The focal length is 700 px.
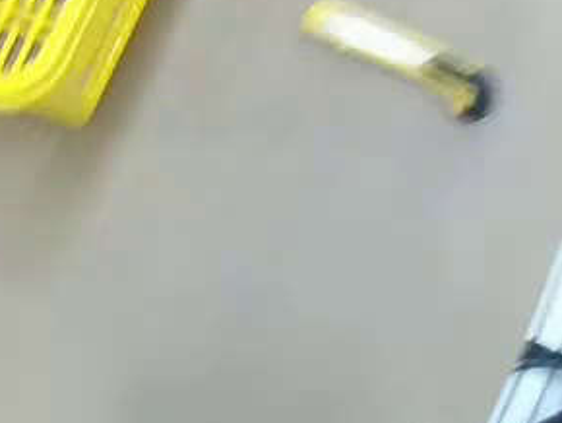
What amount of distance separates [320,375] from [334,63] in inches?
8.40

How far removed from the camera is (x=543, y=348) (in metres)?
0.593

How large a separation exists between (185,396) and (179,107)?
19.5 cm

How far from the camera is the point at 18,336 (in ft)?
1.460

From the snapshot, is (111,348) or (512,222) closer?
(111,348)

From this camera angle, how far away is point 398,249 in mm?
472

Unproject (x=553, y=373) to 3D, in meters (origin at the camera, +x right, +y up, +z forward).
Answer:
(0.260, -0.146, 0.617)

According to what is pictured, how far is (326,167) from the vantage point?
0.475 meters

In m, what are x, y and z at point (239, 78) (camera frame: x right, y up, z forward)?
(-0.027, 0.092, 0.478)

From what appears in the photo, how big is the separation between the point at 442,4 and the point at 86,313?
0.336 m

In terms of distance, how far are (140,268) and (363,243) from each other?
0.150 meters

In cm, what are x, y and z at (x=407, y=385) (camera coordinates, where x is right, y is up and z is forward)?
(8.8, -11.5, 46.1)

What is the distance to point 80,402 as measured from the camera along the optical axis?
1.450 ft

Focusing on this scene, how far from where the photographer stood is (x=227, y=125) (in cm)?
47.4

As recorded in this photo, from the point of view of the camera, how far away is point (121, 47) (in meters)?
0.446

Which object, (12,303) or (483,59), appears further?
(483,59)

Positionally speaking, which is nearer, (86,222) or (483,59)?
(86,222)

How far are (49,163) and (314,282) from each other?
0.198 m

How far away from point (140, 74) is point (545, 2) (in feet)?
1.021

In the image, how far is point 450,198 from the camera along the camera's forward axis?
47.9 cm

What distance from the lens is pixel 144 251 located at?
45.9 cm
